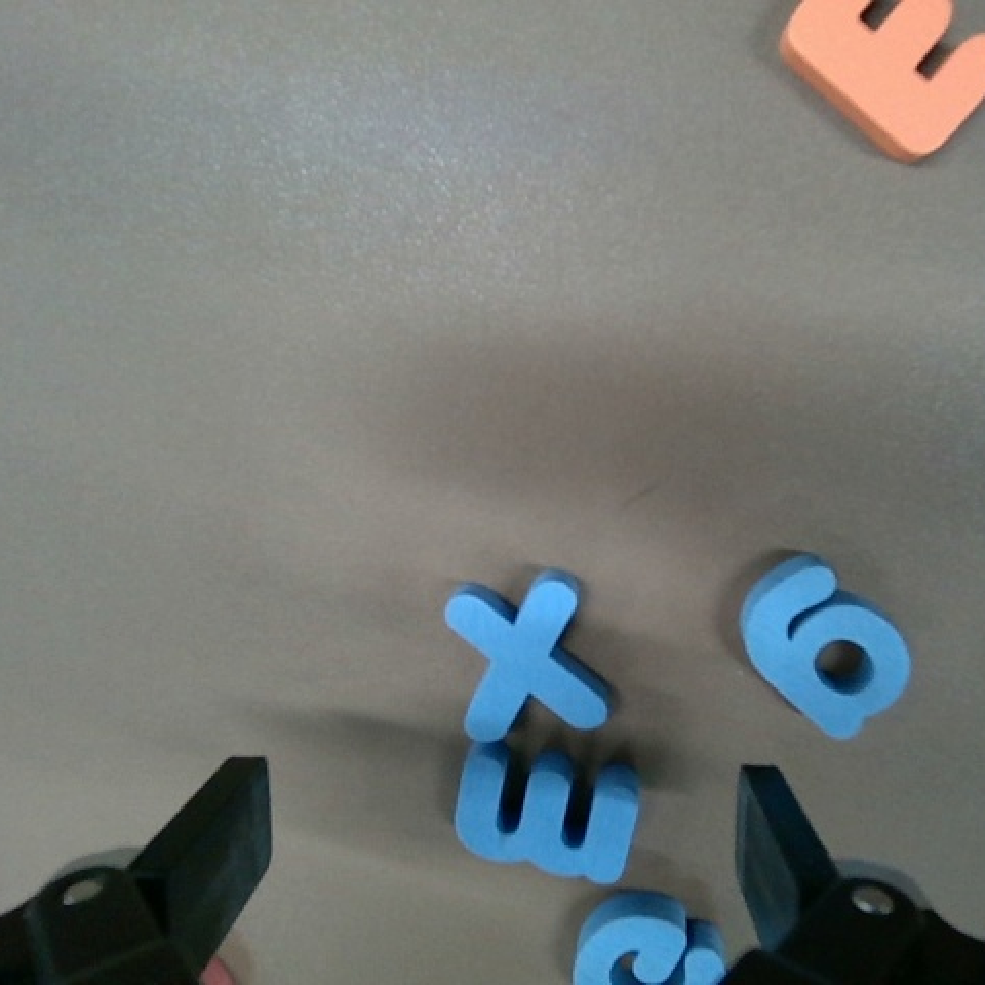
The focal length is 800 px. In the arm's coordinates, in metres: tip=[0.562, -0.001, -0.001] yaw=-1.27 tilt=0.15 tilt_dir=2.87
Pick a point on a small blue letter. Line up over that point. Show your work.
Small blue letter: at (797, 614)
Where the gripper would land: (504, 802)
Gap right in the picture ≈ 0.058 m
Gap up in the picture ≈ 0.042 m
Picture right, in the arm's axes = (cos(yaw), sin(yaw)) = (cos(-1.27), sin(-1.27)) = (0.296, -0.955)
Picture up, in the arm's axes = (-sin(yaw), cos(yaw)) = (0.955, 0.296)
Move = gap right × picture right + gap up × picture up = 0.058 × (0.296, -0.955) + 0.042 × (0.955, 0.296) = (0.057, -0.043) m
Goal = tip + move = (0.562, -0.001) + (0.057, -0.043) = (0.619, -0.044) m
Length of the move = √(0.057² + (-0.043)²) = 0.071 m
Already lined up (within 0.02 m)? 0.071 ≥ 0.02, so no
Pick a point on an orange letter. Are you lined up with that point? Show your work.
Orange letter: at (860, 66)
Where the gripper would land: (504, 802)
Gap right in the picture ≈ 0.062 m
Gap up in the picture ≈ 0.136 m
Picture right, in the arm's axes = (cos(yaw), sin(yaw)) = (cos(-1.27), sin(-1.27)) = (0.296, -0.955)
Picture up, in the arm's axes = (-sin(yaw), cos(yaw)) = (0.955, 0.296)
Move = gap right × picture right + gap up × picture up = 0.062 × (0.296, -0.955) + 0.136 × (0.955, 0.296) = (0.148, -0.019) m
Goal = tip + move = (0.562, -0.001) + (0.148, -0.019) = (0.710, -0.020) m
Length of the move = √(0.148² + (-0.019)²) = 0.149 m
Lined up (within 0.02 m)? 0.149 ≥ 0.02, so no
